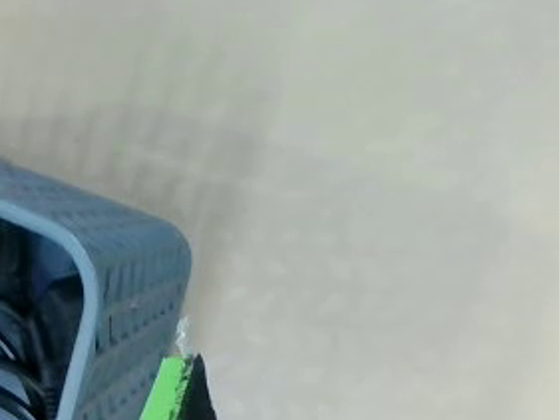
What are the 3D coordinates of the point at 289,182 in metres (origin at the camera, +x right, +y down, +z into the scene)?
(0.005, -0.012, 0.322)

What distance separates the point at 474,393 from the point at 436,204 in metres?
0.088

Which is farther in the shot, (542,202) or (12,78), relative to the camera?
(12,78)

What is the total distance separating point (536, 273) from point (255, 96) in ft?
0.489

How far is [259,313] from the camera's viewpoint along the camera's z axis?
12.89 inches

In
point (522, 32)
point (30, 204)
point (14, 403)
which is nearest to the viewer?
point (30, 204)

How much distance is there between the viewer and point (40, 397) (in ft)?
1.056

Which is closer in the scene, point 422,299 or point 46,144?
point 422,299

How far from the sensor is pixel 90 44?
33.4cm

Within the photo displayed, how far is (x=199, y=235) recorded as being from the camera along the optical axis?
1.084 feet

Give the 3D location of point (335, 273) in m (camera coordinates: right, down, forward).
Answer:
(0.025, 0.029, 0.321)

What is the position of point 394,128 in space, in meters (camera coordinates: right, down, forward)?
(0.051, -0.035, 0.313)

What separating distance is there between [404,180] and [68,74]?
0.168m

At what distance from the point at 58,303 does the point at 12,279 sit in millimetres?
25

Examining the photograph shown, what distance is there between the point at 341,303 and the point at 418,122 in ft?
0.286

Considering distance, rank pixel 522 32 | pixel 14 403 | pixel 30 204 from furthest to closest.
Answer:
1. pixel 14 403
2. pixel 522 32
3. pixel 30 204

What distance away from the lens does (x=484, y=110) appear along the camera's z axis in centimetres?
30.6

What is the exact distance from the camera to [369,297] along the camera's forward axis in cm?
31.9

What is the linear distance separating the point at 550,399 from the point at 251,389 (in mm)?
138

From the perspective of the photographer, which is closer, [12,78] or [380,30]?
[380,30]

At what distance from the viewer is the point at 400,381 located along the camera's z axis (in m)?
0.319

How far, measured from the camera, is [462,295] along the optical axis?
0.312 metres

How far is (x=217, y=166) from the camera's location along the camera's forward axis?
32.7cm
